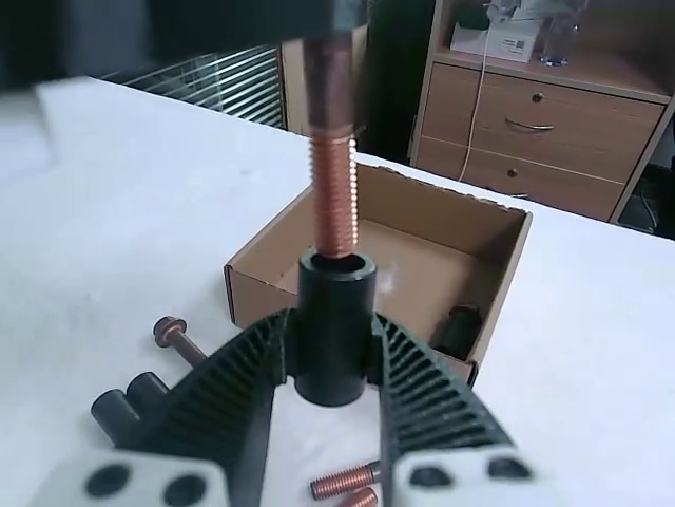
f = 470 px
1. The upright sleeve near (335, 290) — depth (centimetres)? No need to be exact. Format: JSON
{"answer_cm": 11}
2. How much distance separates the camera from the spot at (280, 52) (centimetres)? No need to be exact. Format: JSON
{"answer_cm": 106}
3. How much more distant from the viewpoint is the spot at (635, 129) than the spot at (443, 225) (centimetres)? No need to be exact. Format: JSON
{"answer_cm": 58}
